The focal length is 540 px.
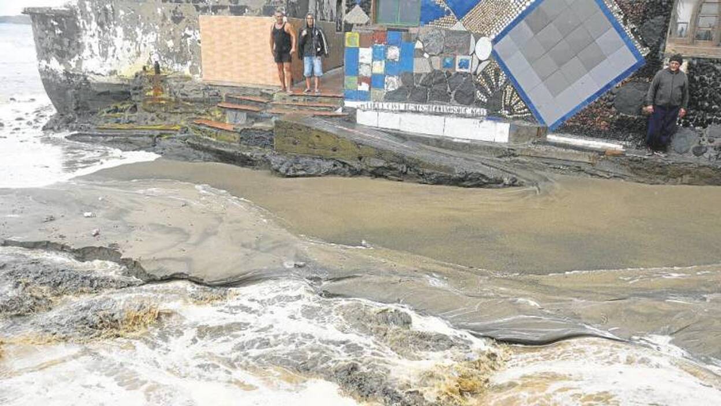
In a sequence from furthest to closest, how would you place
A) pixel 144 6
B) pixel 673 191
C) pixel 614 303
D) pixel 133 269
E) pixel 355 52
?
pixel 144 6, pixel 355 52, pixel 673 191, pixel 133 269, pixel 614 303

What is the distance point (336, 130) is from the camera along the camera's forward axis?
25.0ft

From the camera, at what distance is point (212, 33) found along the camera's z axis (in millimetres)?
10289

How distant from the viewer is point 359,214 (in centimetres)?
602

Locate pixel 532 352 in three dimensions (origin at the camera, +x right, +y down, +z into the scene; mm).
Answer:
(1184, 1025, 3713)

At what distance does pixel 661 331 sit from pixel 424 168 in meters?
3.76

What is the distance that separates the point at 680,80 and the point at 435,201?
3.22 metres

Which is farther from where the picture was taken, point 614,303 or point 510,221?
point 510,221

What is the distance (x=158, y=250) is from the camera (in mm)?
5168

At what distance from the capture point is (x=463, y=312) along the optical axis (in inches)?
163

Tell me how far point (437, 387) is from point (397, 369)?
306 mm

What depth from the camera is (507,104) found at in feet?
24.6

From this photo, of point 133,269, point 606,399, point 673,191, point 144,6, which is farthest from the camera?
point 144,6

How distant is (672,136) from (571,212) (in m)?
2.00

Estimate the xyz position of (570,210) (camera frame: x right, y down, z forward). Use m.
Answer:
(2.31, 0.08, 5.95)

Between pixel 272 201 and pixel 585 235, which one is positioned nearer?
pixel 585 235

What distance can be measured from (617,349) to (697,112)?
4323mm

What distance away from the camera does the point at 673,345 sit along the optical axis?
3.63 meters

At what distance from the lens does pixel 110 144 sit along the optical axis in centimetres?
1013

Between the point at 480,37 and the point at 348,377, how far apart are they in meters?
5.49

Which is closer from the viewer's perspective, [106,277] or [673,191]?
[106,277]

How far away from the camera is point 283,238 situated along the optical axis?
539cm

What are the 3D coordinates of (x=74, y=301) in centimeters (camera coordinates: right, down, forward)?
(-232, 80, 439)
